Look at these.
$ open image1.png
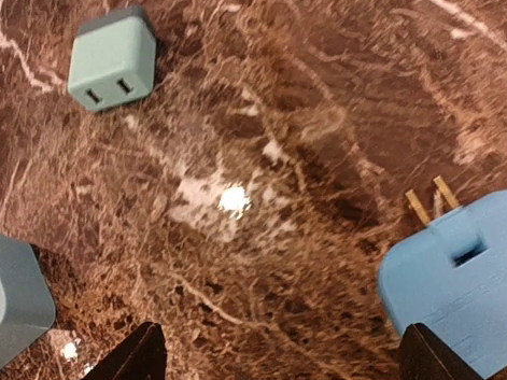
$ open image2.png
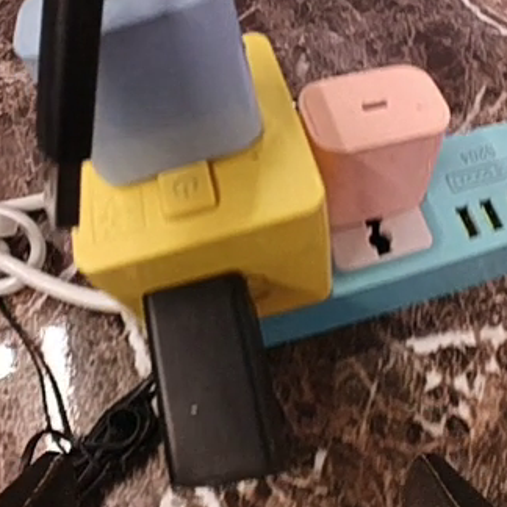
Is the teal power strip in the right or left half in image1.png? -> left
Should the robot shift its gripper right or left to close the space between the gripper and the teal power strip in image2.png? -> right
